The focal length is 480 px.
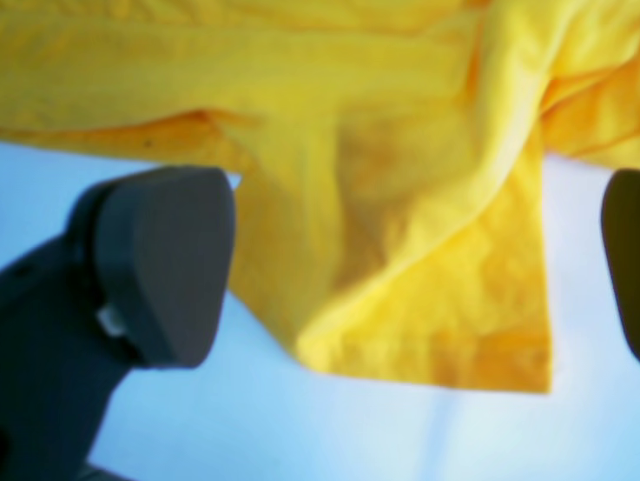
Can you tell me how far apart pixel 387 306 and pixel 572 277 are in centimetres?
8.0

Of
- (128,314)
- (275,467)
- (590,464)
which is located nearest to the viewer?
(128,314)

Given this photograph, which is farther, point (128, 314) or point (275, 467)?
point (275, 467)

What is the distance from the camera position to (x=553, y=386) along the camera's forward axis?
182 millimetres

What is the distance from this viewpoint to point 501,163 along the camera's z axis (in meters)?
0.18

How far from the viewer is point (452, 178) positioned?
188 mm

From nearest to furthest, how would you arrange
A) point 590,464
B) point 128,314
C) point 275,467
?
point 128,314, point 590,464, point 275,467

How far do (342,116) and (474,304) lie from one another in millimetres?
105

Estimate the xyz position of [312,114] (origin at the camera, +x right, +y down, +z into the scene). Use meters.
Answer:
(-0.003, -0.060, 0.231)

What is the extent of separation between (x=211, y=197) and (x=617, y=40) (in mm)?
154

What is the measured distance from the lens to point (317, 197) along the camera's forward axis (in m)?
0.23

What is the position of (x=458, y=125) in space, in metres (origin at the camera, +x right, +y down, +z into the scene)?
(0.058, -0.048, 0.192)

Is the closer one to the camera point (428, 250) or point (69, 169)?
point (428, 250)

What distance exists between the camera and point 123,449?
11.60 inches

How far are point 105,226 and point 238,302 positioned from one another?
0.19 m

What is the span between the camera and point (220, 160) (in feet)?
0.86

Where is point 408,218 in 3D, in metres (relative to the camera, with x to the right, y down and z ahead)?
(0.037, -0.009, 0.196)

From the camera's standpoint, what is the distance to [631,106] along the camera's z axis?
0.16 meters

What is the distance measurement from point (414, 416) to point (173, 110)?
0.20 m

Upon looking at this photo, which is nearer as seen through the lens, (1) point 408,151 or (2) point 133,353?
(2) point 133,353

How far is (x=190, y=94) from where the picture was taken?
10.56 inches

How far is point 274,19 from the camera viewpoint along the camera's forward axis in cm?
24.4

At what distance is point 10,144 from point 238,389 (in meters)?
0.23
